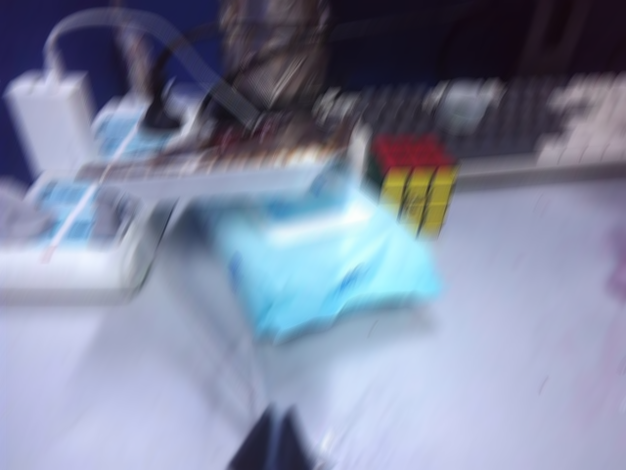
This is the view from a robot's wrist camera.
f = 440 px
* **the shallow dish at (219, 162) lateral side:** left
